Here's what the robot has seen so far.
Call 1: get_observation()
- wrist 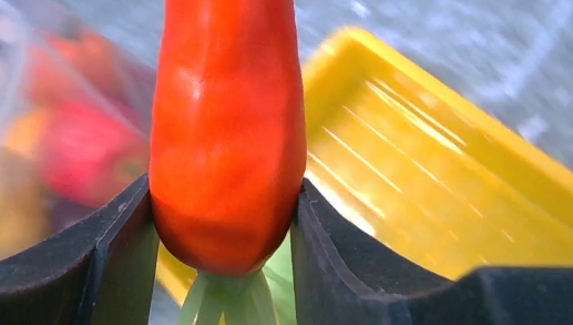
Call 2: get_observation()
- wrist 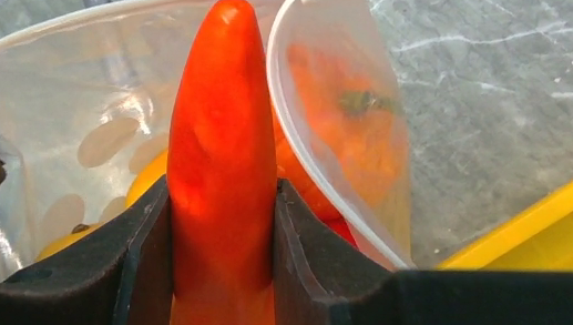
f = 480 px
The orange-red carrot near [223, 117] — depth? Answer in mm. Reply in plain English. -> 109 mm, roughly.
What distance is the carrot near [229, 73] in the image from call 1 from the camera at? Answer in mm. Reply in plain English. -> 109 mm.
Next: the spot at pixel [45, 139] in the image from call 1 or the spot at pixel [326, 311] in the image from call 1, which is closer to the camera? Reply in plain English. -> The spot at pixel [326, 311] in the image from call 1 is closest.
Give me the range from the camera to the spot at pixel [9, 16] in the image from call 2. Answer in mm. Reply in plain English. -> Close to 363 mm.
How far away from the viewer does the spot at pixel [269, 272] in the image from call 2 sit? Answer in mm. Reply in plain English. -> It's about 126 mm away.
